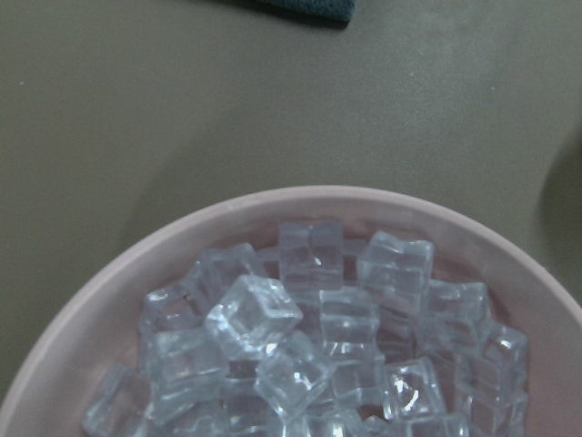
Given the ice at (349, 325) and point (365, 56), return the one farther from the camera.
The more distant is point (365, 56).
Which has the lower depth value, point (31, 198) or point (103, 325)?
Point (103, 325), I think.
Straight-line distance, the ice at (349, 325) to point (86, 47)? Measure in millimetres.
My estimate is 198 millimetres.
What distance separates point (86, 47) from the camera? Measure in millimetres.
Estimated at 226 millimetres.
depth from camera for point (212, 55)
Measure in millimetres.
It's roughly 229 millimetres from the lens.
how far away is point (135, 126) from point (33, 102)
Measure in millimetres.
My estimate is 55 millimetres.
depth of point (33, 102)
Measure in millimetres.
Roughly 222 millimetres from the viewpoint.
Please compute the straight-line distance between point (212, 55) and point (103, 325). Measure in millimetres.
Around 154 millimetres.
